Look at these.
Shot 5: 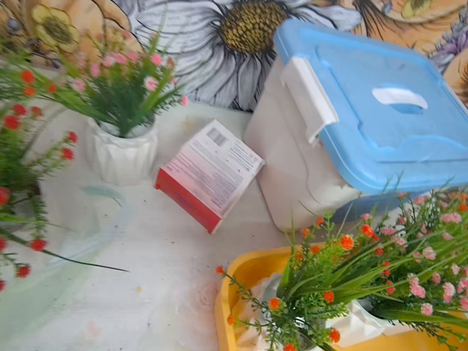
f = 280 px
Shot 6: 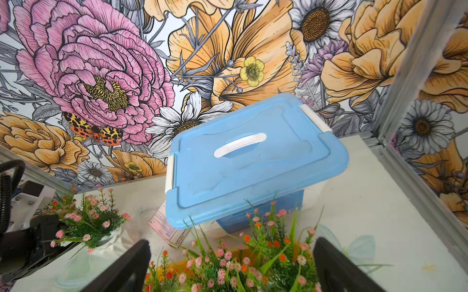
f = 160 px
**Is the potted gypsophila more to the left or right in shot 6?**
Left.

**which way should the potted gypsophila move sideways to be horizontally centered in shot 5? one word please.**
Left.

